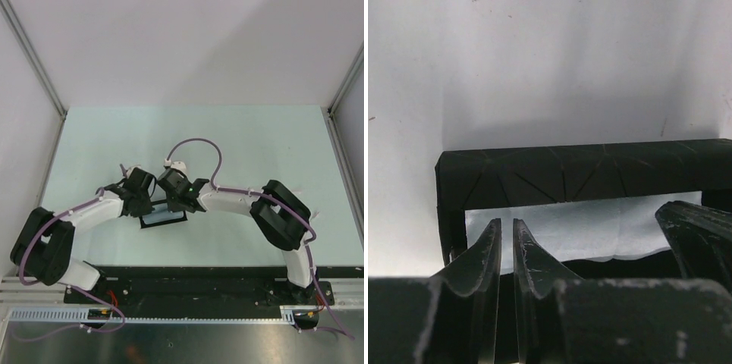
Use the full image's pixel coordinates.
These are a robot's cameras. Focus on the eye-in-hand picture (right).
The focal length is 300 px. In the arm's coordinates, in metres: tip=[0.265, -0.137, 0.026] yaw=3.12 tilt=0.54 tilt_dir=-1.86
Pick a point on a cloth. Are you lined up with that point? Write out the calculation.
Cloth: pixel (590, 228)
Spot straight below the gripper: (503, 212)
Error right in the picture ~ 0.048 m
Error up in the picture ~ -0.012 m
Picture right, in the arm's axes = (cos(yaw), sin(yaw)) = (cos(3.12), sin(3.12)) = (-1.000, 0.022)
Picture up, in the arm's axes = (-sin(yaw), cos(yaw)) = (-0.022, -1.000)
Move = error right * picture right + error up * picture up = 0.048 * (-1.000, 0.022) + (-0.012) * (-0.022, -1.000) = (-0.048, 0.013) m
Goal = tip + move = (0.265, -0.137) + (-0.048, 0.013) = (0.217, -0.124) m
Distance to move = sqrt((-0.048)**2 + 0.013**2) = 0.050 m
Lined up (within 0.02 m)? 0.050 >= 0.02, so no
